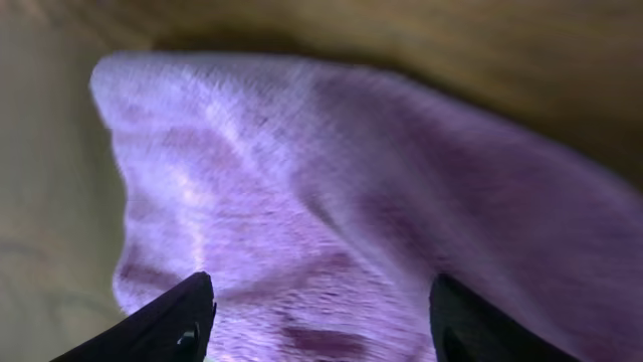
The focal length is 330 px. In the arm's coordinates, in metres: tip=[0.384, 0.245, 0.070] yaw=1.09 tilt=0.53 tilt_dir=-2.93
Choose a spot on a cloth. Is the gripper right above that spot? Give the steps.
Cloth: pixel (327, 185)
Spot straight below the gripper: (363, 253)
Gap right in the picture ≈ -0.016 m
Gap up in the picture ≈ 0.031 m
Picture right, in the arm's axes = (cos(yaw), sin(yaw)) = (cos(1.09), sin(1.09)) = (0.462, 0.887)
Picture up, in the arm's axes = (-sin(yaw), cos(yaw)) = (-0.887, 0.462)
Move = gap right * picture right + gap up * picture up = -0.016 * (0.462, 0.887) + 0.031 * (-0.887, 0.462) = (-0.035, 0.000) m
Goal = tip + move = (0.384, 0.245) + (-0.035, 0.000) = (0.349, 0.245) m
Distance to move = sqrt((-0.035)^2 + 0.000^2) = 0.035 m
Lined up (within 0.02 m)? 0.035 >= 0.02, so no
